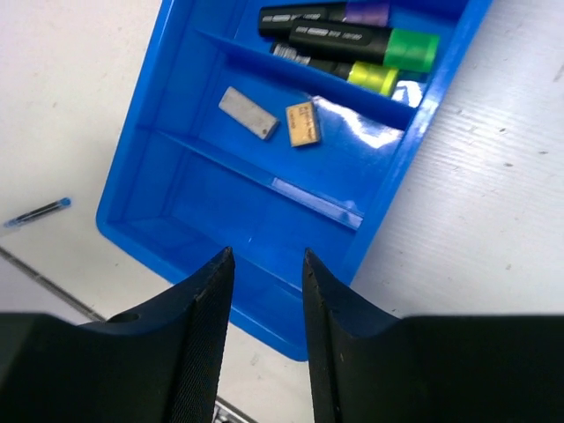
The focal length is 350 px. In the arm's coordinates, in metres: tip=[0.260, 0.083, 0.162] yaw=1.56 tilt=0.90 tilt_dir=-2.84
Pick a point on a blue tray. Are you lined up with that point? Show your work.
Blue tray: pixel (196, 187)
Spot straight below the gripper: (337, 230)
Gap right in the image: about -0.135 m
Gap up in the image: about 0.036 m
Image right, in the arm's axes = (cos(yaw), sin(yaw)) = (cos(1.56), sin(1.56)) = (0.011, 1.000)
Image up, in the arm's axes = (-sin(yaw), cos(yaw)) = (-1.000, 0.011)
Move = gap right * image right + gap up * image up = -0.135 * (0.011, 1.000) + 0.036 * (-1.000, 0.011) = (-0.037, -0.135) m
New position = tip + move = (0.260, 0.083) + (-0.037, -0.135) = (0.223, -0.052) m
Distance to move = sqrt((-0.037)^2 + (-0.135)^2) = 0.140 m
Lined up (within 0.02 m)? 0.140 >= 0.02, so no
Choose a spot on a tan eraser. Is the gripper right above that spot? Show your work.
Tan eraser: pixel (302, 125)
Spot straight below the gripper: (337, 230)
Gap right in the image: about -0.026 m
Gap up in the image: about 0.084 m
Image right, in the arm's axes = (cos(yaw), sin(yaw)) = (cos(1.56), sin(1.56)) = (0.011, 1.000)
Image up, in the arm's axes = (-sin(yaw), cos(yaw)) = (-1.000, 0.011)
Move = gap right * image right + gap up * image up = -0.026 * (0.011, 1.000) + 0.084 * (-1.000, 0.011) = (-0.084, -0.025) m
New position = tip + move = (0.260, 0.083) + (-0.084, -0.025) = (0.176, 0.058) m
Distance to move = sqrt((-0.084)^2 + (-0.025)^2) = 0.088 m
Lined up (within 0.02 m)? 0.088 >= 0.02, so no
